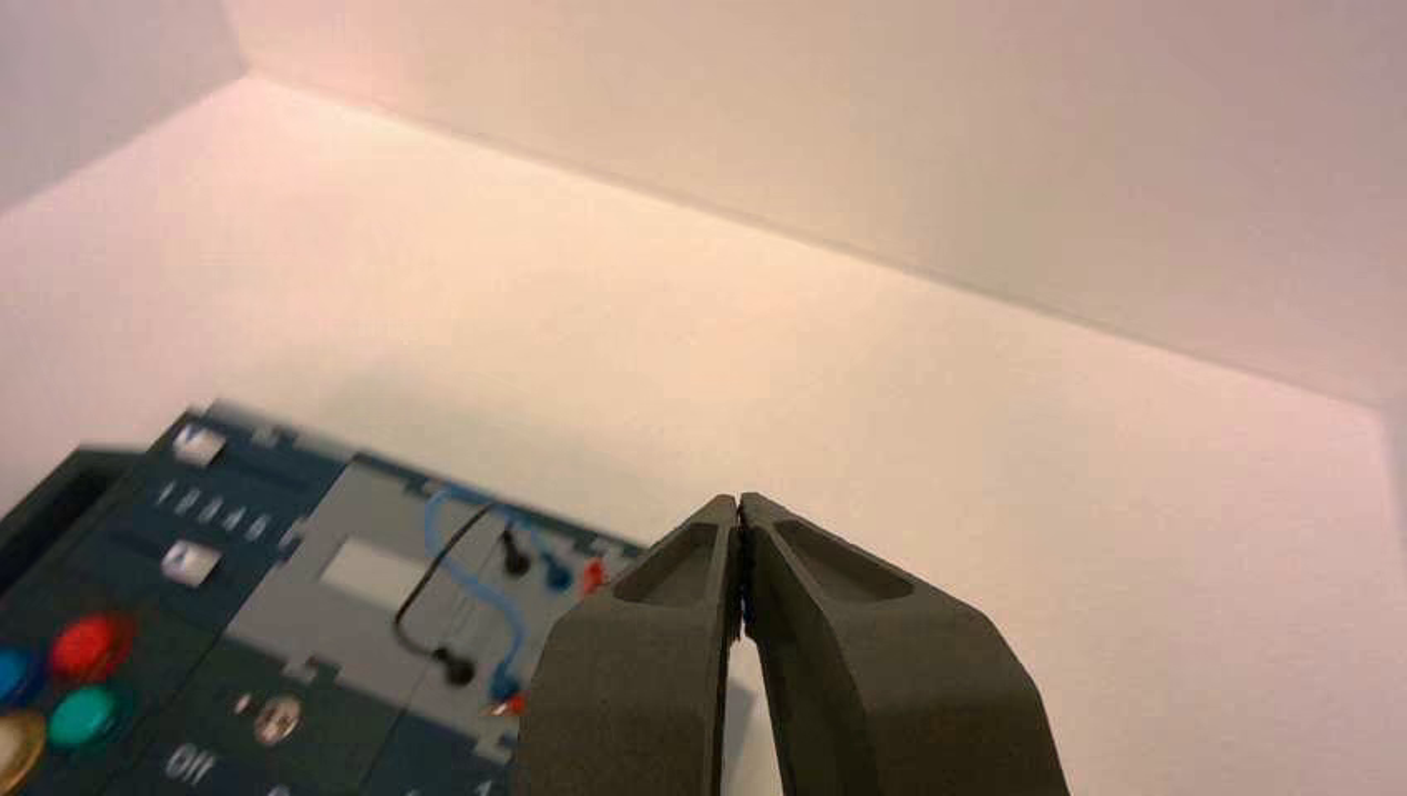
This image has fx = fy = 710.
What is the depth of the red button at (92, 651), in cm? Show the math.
Real span ~ 2.9 cm
Edge pixels: (92, 616), (92, 682)
Apparent span = 682 - 616 = 66 px
Depth = focal length * real span / apparent span = 710 * 2.9 / 66 = 31.2 cm
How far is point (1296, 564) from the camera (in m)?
0.452
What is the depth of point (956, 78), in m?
0.491
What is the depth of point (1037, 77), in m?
0.470
